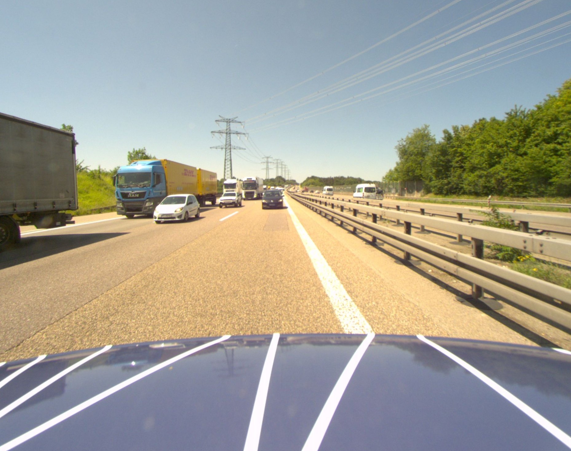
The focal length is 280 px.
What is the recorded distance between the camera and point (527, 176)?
3229 centimetres

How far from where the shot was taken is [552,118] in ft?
103

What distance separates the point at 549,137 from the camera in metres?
31.7

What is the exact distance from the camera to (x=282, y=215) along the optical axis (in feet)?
58.2

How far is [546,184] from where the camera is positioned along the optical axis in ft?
103

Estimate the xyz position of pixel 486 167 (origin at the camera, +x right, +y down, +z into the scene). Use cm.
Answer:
(2658, -792, 3750)

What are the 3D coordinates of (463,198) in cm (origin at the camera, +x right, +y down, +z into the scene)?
(2593, -421, 4176)

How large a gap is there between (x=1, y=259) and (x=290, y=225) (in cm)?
976

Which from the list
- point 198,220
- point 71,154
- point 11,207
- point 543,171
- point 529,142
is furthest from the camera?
point 529,142

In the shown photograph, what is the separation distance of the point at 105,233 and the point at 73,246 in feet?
9.55

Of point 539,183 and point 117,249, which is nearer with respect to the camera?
point 117,249

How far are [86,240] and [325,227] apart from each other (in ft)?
30.3

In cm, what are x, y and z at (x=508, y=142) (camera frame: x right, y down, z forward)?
(2791, -1056, 3519)

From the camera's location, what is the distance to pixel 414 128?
5505cm

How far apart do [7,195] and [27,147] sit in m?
1.65

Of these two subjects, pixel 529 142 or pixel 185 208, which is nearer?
pixel 185 208

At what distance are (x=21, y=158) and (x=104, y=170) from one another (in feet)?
134

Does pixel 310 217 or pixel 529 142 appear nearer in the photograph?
pixel 310 217

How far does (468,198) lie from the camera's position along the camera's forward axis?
134 feet

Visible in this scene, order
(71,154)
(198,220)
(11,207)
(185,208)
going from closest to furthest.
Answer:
(11,207) < (71,154) < (185,208) < (198,220)

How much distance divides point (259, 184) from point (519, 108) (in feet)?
126

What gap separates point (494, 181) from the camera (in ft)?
120

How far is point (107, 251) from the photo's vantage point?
813cm
